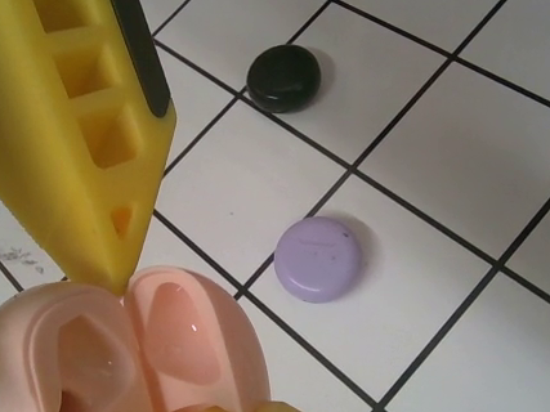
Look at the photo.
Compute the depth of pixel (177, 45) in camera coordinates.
39.5cm

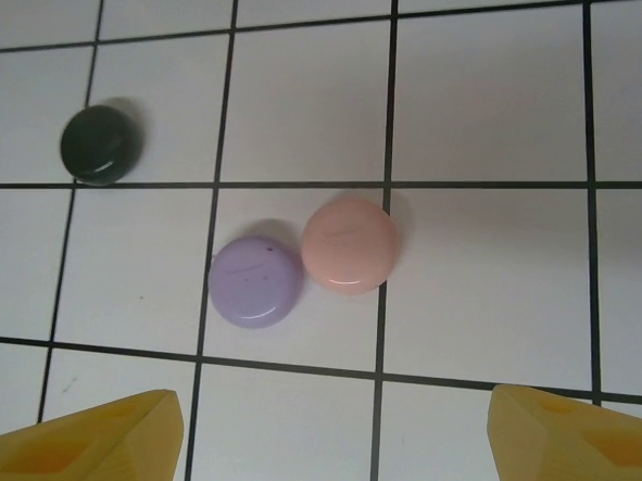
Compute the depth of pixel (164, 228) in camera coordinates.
25.6cm

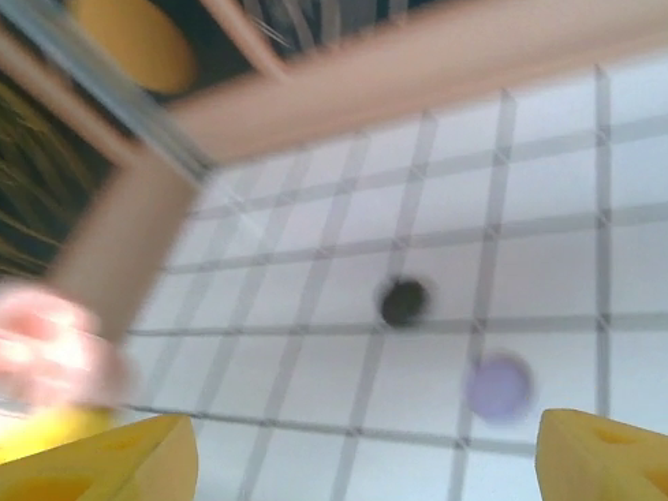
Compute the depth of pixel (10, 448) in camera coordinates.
16.7cm

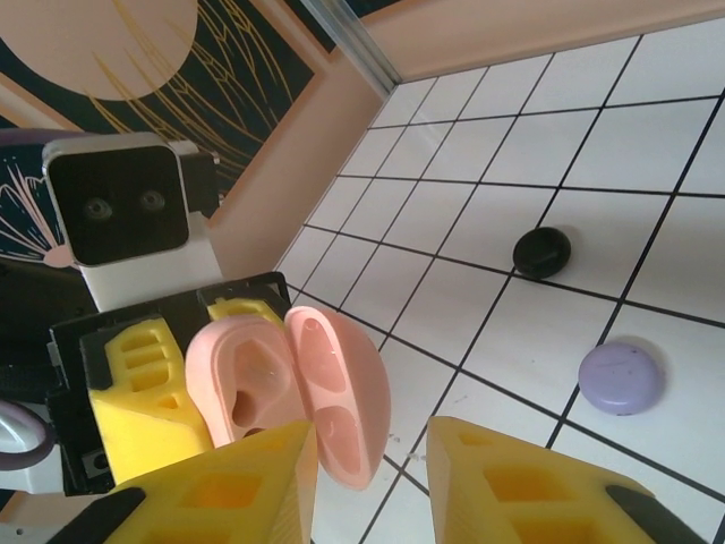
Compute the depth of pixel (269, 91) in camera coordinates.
72.7cm

